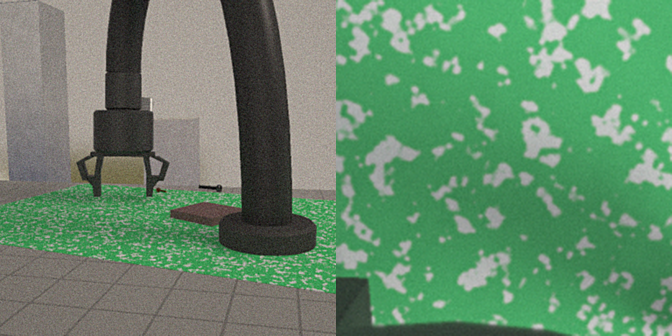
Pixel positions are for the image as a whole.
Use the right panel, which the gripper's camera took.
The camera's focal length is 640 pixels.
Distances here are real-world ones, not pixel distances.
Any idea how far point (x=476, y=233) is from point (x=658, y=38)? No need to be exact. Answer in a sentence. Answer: Point (x=476, y=233) and point (x=658, y=38) sit about 2in from each other.
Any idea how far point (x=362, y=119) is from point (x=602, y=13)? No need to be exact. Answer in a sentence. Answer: Point (x=362, y=119) and point (x=602, y=13) sit about 2in from each other.
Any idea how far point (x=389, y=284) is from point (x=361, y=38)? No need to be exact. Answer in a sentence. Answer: Point (x=389, y=284) and point (x=361, y=38) sit about 2in from each other.
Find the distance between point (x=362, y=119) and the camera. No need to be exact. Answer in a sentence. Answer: The range from the camera to point (x=362, y=119) is 5in.
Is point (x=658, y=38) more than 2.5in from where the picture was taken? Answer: Yes
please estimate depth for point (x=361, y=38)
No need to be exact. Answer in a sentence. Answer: As far as I can tell, point (x=361, y=38) is 5in from the camera.
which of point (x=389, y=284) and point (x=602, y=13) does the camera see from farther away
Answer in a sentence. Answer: Between point (x=389, y=284) and point (x=602, y=13), the object deeper in the scene is point (x=389, y=284).
